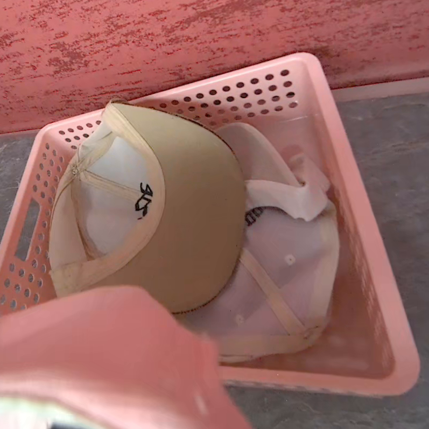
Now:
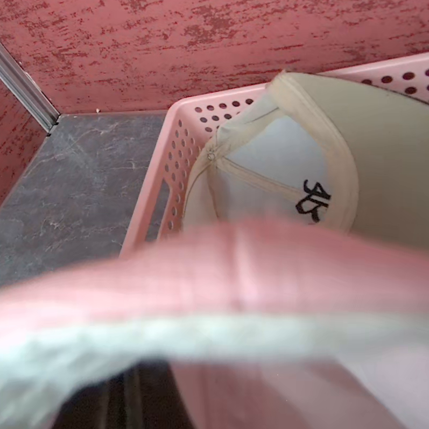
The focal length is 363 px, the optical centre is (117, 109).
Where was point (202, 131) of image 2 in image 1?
[68, 149]
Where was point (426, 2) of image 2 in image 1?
[211, 37]
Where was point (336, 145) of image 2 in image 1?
[151, 158]
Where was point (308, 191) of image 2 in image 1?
[143, 191]
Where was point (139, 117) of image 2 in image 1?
[24, 138]
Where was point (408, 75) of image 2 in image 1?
[200, 95]
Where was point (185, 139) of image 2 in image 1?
[54, 159]
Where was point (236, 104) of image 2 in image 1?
[89, 125]
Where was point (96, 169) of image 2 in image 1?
out of view
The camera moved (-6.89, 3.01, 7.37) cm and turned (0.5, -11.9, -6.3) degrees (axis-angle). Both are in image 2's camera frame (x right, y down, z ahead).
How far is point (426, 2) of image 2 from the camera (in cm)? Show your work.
Match in image 1: (211, 37)
Lens distortion: small, but non-square pixels can throw off triangulation
Depth ≈ 31.8 cm
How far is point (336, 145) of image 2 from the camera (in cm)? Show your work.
Match in image 1: (151, 158)
Lens distortion: small
Corrected for the turn = (151, 158) rotated by (-0.5, 11.9, 6.3) degrees = (224, 171)
Disparity in x = 224 - 336 = -112 px
Pixels from centre = 224 - 117 = 107 px
Depth = (focal length × move right - pixels from centre × move ahead) / disparity = (363 × (-6.89) - 107 × 7.37) / (-112) = (-2501.07 - 788.59) / (-112) = -3289.66 / (-112) = 29.4 cm
